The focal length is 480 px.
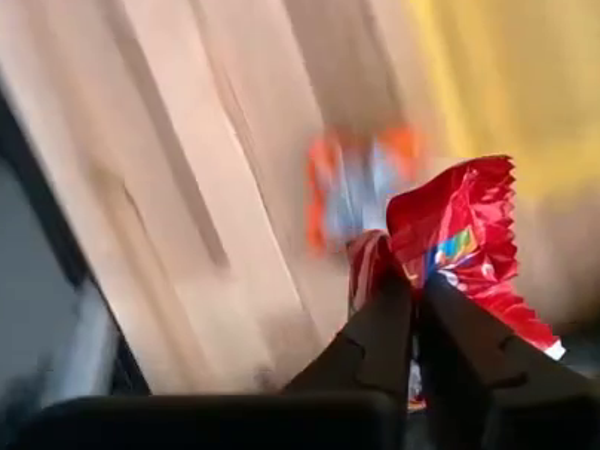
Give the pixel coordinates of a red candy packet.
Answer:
(465, 226)

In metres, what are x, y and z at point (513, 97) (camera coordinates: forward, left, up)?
(0.242, -0.114, 0.068)

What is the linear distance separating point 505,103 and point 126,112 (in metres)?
0.224

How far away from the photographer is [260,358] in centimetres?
33.1

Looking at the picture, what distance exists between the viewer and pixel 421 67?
25.2 centimetres

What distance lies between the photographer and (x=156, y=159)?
31.2 centimetres

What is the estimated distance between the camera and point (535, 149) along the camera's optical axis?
245mm

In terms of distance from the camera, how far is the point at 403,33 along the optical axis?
0.250m

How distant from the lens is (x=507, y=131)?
24.7cm

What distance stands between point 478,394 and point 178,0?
0.282m

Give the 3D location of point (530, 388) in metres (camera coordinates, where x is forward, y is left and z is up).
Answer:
(0.056, -0.028, -0.020)

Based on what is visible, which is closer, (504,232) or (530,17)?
(504,232)

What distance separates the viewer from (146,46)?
0.294 m

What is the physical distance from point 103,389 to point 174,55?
8.58 inches

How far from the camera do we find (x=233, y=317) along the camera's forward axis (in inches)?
12.93

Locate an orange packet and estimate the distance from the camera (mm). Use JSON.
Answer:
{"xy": [351, 187], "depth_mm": 263}

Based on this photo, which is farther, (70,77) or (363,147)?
(70,77)

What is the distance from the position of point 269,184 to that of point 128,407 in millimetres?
261

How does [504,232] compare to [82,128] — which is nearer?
[504,232]
